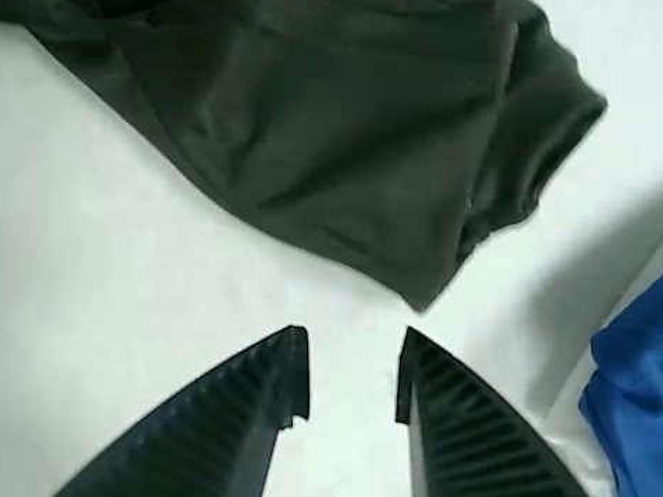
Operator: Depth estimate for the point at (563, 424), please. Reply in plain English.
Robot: Relative to the camera, the point at (563, 424) sits at a depth of 23.9 cm.
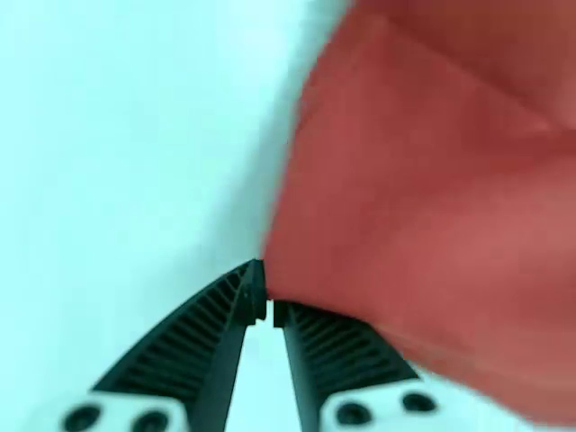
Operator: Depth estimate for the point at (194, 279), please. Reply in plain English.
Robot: Relative to the camera, the point at (194, 279) sits at a depth of 18.0 cm.
